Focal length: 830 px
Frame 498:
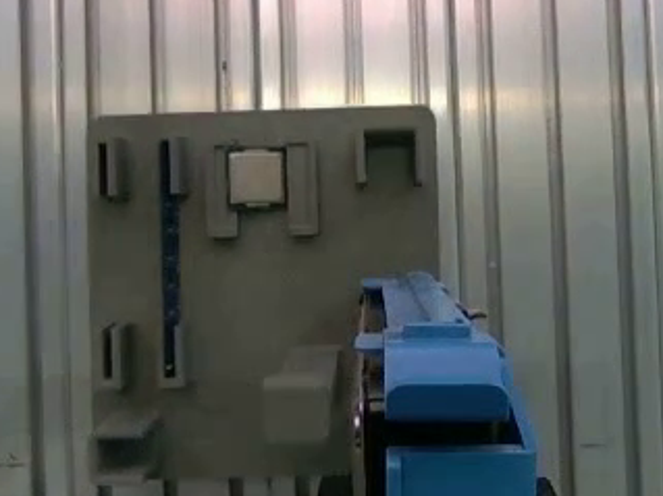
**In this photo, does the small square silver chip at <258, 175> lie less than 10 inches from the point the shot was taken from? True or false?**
False.

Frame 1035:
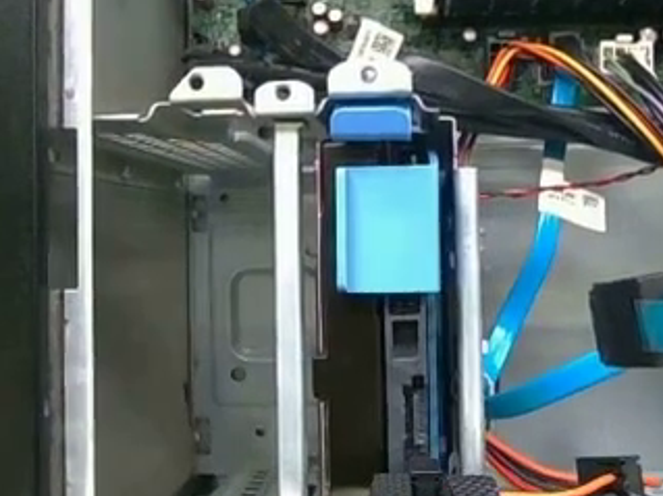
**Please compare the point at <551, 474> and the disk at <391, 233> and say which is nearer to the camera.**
The disk at <391, 233>.

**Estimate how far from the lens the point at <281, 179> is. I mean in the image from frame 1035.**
6.9 inches.

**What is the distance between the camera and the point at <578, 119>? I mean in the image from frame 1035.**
9.8 inches.

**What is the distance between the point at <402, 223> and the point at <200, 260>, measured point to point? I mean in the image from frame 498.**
4.8 inches.

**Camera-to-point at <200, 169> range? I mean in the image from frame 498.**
19.5 inches.

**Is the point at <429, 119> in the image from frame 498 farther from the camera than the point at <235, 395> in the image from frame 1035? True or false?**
True.

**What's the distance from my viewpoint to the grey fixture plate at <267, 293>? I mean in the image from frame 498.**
19.5 inches.

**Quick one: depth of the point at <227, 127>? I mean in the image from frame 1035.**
7.7 inches.

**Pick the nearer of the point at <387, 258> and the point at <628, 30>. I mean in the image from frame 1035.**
The point at <387, 258>.

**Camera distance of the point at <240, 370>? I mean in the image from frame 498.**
19.7 inches.

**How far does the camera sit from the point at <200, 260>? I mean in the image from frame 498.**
19.6 inches.

